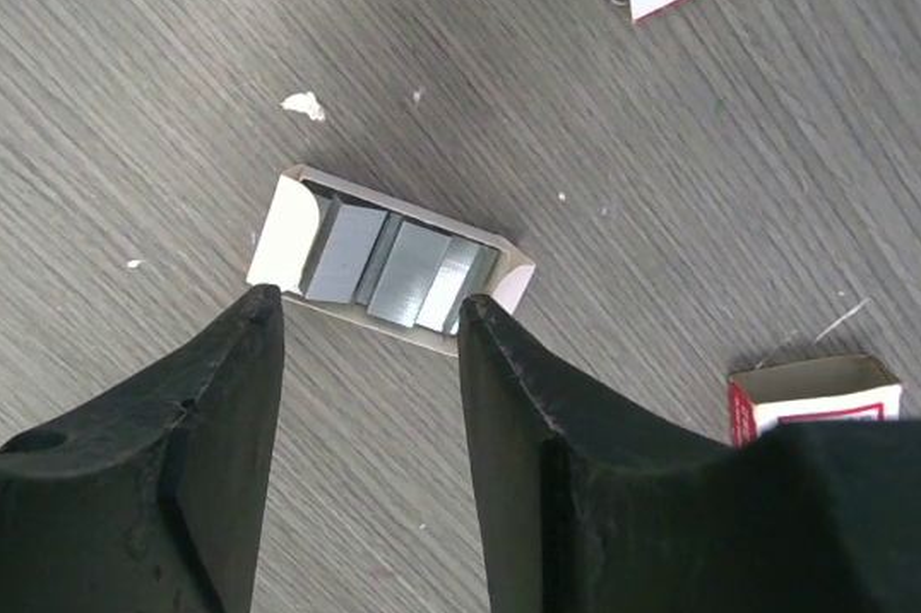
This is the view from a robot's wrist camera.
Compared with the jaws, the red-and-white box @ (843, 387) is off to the right.
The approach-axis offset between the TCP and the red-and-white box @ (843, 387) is 6 mm.
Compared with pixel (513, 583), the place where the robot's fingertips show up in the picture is higher.
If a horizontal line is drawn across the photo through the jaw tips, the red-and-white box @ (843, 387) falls below it.
